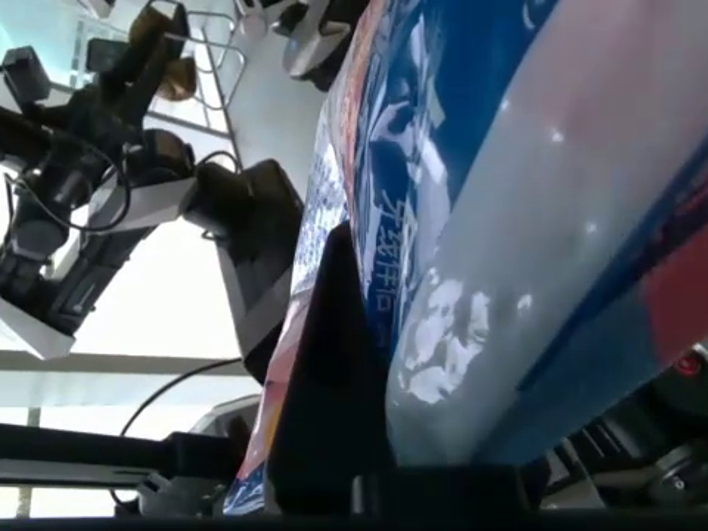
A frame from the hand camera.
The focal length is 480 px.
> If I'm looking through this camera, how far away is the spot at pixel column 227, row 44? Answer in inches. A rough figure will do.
Maybe 123 in.
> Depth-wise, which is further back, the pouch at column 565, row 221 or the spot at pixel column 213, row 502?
It's the spot at pixel column 213, row 502.
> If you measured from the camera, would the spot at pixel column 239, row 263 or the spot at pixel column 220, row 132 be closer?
The spot at pixel column 239, row 263 is closer.
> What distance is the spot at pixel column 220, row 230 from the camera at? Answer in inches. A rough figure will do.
Approximately 24 in.
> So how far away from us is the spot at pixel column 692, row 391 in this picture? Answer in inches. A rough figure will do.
Close to 28 in.
